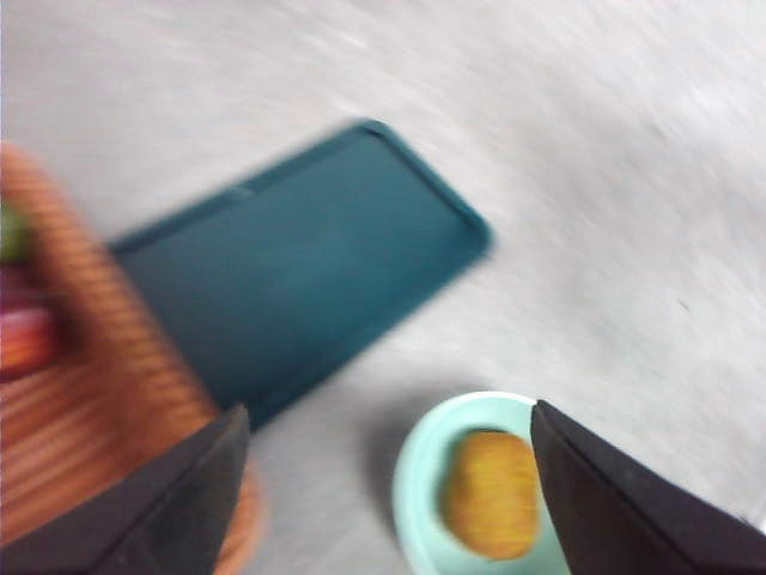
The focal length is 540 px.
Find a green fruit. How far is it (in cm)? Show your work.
Pixel: (14, 230)
Edges: (14, 210), (14, 261)
Apparent size = 261 - 210 = 51 px
Actual size ≈ 3.0 cm
Distance from the camera = focal length * actual size / apparent size = 540 * 3.0 / 51 = 31.8 cm
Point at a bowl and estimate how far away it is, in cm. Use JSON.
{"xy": [432, 550], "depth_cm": 32.4}
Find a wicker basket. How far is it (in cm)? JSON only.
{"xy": [117, 400], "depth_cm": 31.3}
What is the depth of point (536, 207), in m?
0.469
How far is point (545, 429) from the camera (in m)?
0.111
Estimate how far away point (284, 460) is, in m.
0.330
